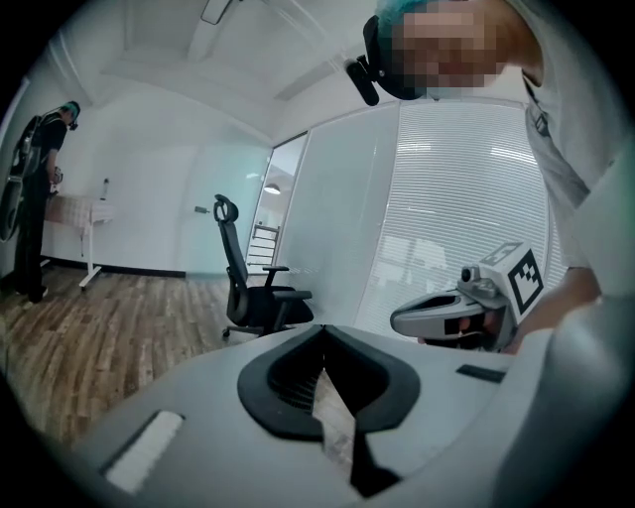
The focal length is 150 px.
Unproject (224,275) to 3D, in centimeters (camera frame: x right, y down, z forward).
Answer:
(-155.1, 37.8, 219.2)

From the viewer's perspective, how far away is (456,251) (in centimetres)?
70.3

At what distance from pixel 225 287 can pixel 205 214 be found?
109.1 centimetres

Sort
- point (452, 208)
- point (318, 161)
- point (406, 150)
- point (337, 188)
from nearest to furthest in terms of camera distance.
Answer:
point (452, 208) < point (406, 150) < point (337, 188) < point (318, 161)

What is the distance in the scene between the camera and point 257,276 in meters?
2.79

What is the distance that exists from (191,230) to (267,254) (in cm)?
151.6

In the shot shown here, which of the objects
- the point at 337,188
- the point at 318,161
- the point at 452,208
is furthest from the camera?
the point at 318,161

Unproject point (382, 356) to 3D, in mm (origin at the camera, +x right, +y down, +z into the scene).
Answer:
(31, 52, 63)

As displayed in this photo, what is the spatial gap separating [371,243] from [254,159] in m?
2.30

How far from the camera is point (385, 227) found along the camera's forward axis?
100.4cm

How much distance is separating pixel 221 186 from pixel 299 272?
68.73 inches

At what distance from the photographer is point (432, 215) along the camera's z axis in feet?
2.65

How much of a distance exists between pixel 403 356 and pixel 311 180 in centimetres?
171.8

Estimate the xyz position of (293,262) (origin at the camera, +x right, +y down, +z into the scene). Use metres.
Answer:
(-0.287, 0.110, 1.593)

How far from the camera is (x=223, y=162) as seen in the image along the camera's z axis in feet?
5.88

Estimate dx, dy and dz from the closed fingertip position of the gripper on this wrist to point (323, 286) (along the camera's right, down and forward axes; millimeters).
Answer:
(28, 247, 1189)

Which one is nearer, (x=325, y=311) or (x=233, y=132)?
(x=325, y=311)

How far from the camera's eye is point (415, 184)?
880 millimetres

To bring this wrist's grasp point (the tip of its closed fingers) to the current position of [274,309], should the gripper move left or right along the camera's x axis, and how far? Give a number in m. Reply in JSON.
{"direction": "left", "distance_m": 0.330}

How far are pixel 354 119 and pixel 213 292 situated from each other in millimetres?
2657

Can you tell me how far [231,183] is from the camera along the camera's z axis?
6.460 feet

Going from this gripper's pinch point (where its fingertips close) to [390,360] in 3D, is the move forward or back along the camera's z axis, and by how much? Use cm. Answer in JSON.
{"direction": "back", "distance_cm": 5.0}

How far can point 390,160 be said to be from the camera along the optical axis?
1.00 meters

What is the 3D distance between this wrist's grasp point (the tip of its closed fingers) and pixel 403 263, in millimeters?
960

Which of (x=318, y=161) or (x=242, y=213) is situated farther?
(x=242, y=213)

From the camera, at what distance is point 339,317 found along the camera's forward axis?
116.4cm
